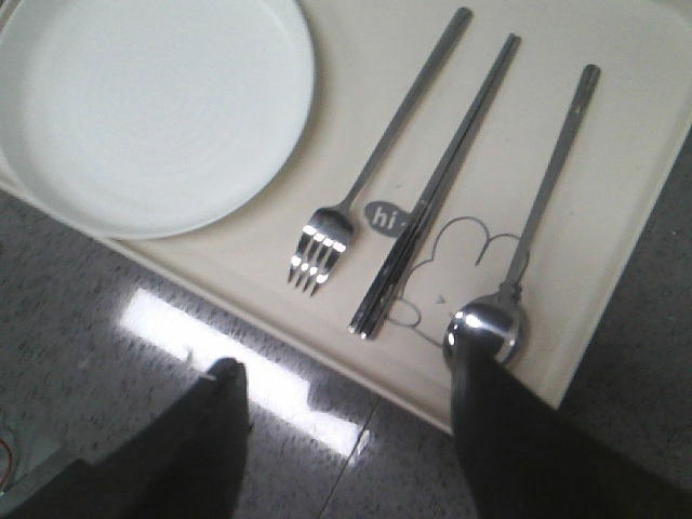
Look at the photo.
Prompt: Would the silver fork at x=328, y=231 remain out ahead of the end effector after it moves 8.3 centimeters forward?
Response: Yes.

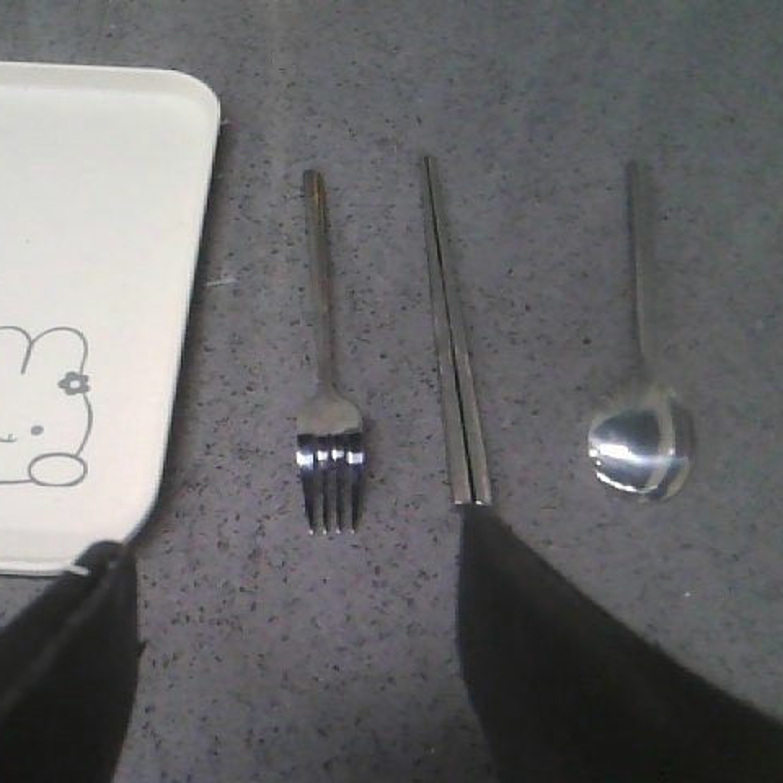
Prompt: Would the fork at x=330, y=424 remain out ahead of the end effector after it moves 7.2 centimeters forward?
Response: Yes.

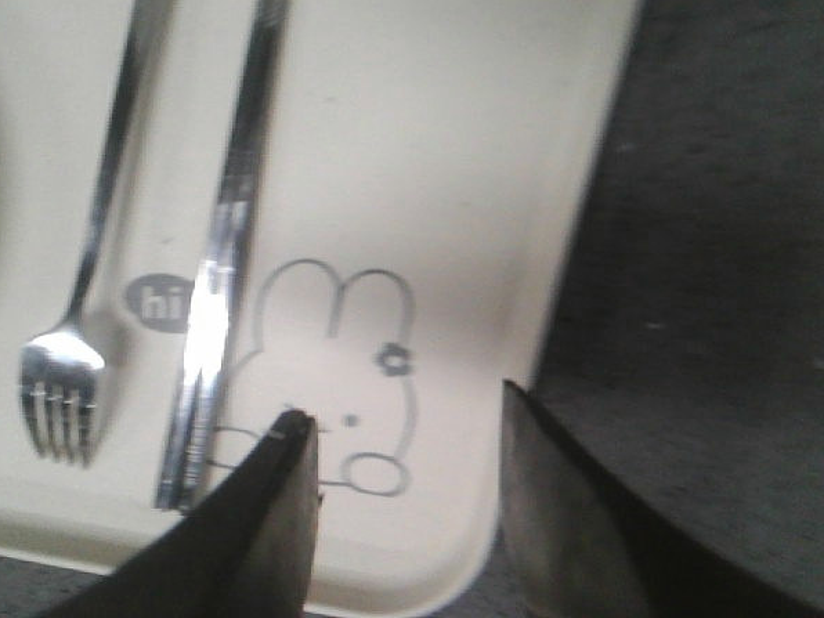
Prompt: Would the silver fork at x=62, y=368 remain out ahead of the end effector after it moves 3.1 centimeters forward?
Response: Yes.

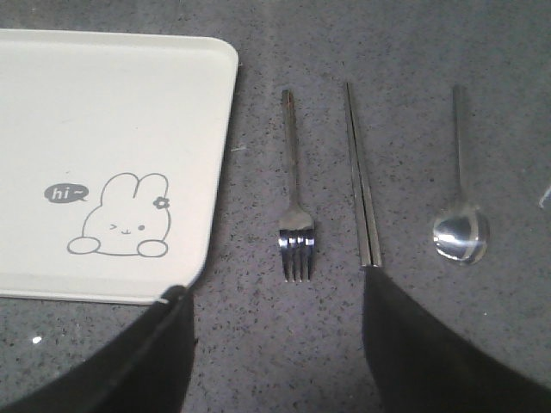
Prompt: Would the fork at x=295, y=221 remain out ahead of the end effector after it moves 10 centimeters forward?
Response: Yes.

